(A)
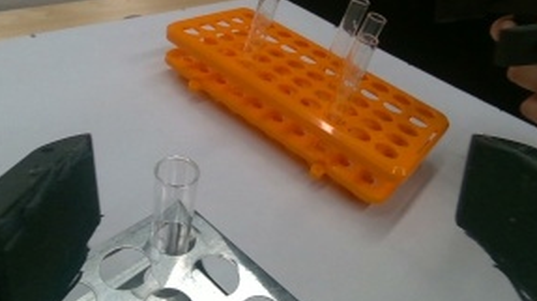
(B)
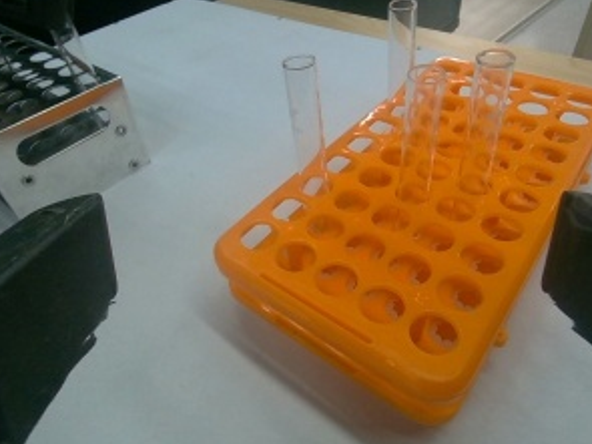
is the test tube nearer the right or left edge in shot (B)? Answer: Right.
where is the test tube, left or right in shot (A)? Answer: Left.
